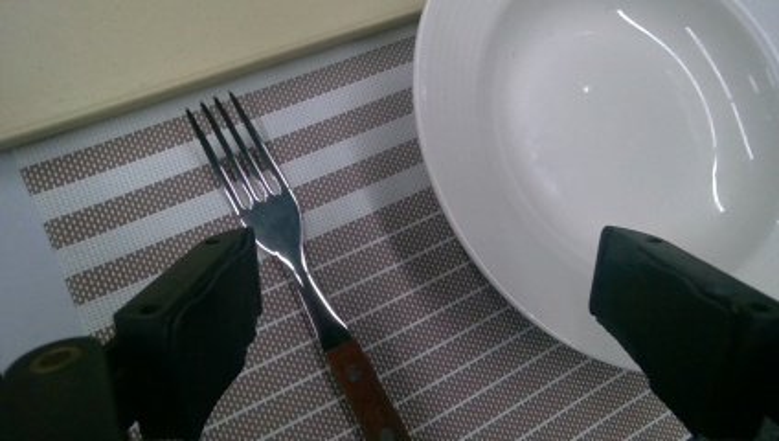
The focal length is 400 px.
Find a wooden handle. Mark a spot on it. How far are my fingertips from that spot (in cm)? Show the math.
Where the fingertips would meet: at (420, 243), depth: about 11.2 cm
Wooden handle: at (377, 416), depth: about 15.7 cm
Forward = object depth - fingertip depth = 15.7 - 11.2 = 4.5 cm
Right of the fingertips: about -1.3 cm
Down from the fingertips: about 7.1 cm
Straight-line distance = sqrt(forward^2 + right^2 + down^2) = sqrt(4.5^2 + (-1.3)^2 + 7.1^2) = 8.5 cm
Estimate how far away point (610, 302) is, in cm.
8.9
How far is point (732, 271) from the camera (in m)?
0.175
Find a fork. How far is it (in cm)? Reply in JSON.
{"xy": [261, 197], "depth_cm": 16.5}
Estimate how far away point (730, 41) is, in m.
0.192
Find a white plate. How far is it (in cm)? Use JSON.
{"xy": [596, 103], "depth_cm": 19.3}
